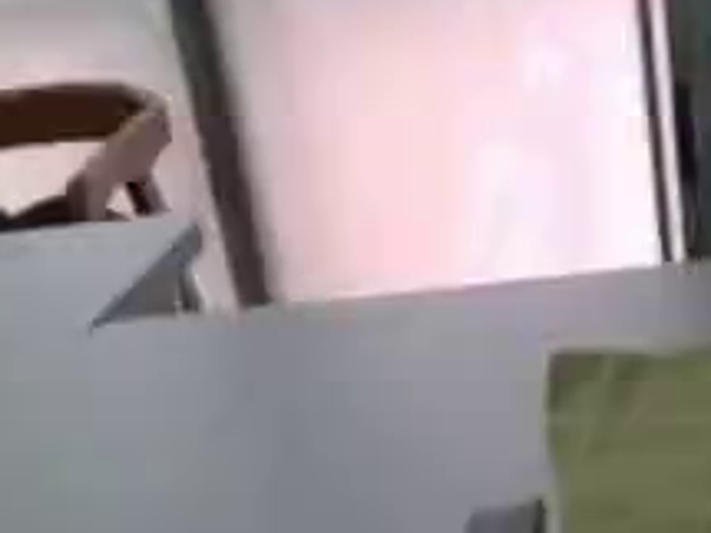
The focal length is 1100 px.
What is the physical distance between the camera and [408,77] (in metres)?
1.719

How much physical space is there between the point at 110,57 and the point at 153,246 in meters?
1.147

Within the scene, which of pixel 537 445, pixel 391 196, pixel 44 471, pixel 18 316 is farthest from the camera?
pixel 391 196

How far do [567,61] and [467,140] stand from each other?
20.3 cm

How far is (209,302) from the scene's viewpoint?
75.73 inches

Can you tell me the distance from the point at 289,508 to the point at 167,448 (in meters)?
0.085

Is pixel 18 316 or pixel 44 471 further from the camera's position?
pixel 18 316

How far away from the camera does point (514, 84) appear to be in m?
1.678

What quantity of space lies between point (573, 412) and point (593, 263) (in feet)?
4.421

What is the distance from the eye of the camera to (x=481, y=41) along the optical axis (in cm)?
166.9

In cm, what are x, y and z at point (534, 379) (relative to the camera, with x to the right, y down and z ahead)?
(7.8, 4.9, 47.0)

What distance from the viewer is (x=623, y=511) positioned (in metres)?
0.360

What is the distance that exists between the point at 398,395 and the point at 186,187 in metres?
1.432

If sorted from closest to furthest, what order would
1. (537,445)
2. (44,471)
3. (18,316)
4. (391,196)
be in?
1. (537,445)
2. (44,471)
3. (18,316)
4. (391,196)

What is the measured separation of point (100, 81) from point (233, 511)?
1441 millimetres

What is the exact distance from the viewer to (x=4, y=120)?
180.7 centimetres

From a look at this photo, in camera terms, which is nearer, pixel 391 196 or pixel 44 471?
pixel 44 471

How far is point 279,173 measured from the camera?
72.03 inches

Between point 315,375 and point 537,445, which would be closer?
point 537,445

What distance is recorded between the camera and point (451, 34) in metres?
1.677

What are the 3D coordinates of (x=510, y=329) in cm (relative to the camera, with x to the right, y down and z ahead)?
(7.6, 3.0, 52.4)

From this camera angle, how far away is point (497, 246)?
70.01 inches

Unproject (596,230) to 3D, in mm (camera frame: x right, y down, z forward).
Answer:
(391, -59, 1723)
